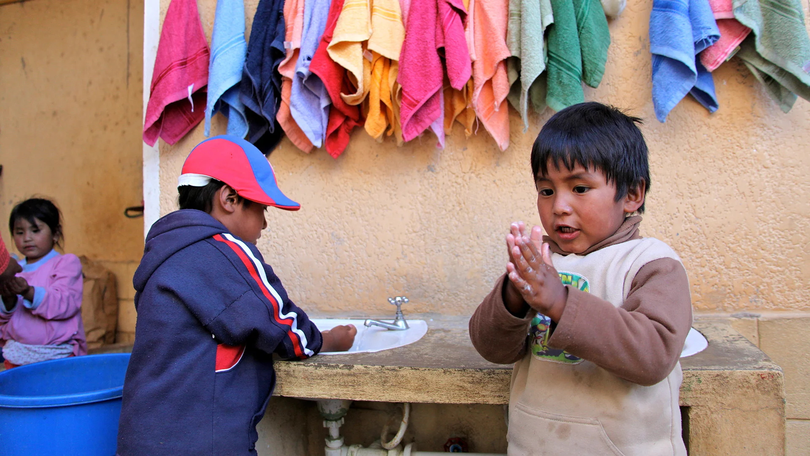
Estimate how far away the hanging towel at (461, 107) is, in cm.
191.1
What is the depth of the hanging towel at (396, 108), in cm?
189.2
